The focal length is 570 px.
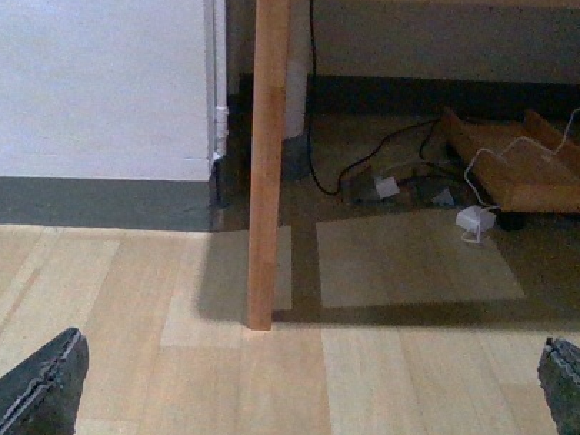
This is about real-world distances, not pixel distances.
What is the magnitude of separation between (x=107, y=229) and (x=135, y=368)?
36.8 cm

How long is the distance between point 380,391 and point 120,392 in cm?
36.1

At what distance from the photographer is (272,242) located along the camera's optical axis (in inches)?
30.87

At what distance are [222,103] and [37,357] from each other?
969 millimetres

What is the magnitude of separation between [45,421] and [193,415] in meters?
0.711

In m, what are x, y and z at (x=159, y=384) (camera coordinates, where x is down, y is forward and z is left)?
(0.235, 0.788, 0.184)

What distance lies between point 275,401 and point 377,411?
0.139 m

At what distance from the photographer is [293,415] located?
2.469 ft

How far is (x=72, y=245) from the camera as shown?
3.421ft

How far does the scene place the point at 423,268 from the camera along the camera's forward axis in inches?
42.07

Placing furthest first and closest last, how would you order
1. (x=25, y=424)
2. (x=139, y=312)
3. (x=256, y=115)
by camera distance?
(x=139, y=312)
(x=256, y=115)
(x=25, y=424)

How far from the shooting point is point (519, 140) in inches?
52.78

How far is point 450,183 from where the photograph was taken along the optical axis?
1331 millimetres

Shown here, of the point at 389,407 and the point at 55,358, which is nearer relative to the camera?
the point at 55,358

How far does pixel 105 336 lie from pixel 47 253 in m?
0.254

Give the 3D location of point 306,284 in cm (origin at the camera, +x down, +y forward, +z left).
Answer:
(11.7, 100.2, -2.8)

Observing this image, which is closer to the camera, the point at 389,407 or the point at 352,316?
the point at 389,407

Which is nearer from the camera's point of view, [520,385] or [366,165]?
[520,385]

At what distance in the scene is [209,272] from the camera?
1005 millimetres

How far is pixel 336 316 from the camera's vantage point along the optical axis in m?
0.936

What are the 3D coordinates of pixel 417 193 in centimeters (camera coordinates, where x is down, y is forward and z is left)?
(-5.2, 130.8, -28.8)

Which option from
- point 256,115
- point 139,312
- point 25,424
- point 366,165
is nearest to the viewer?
point 25,424

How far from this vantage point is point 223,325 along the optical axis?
2.937 feet
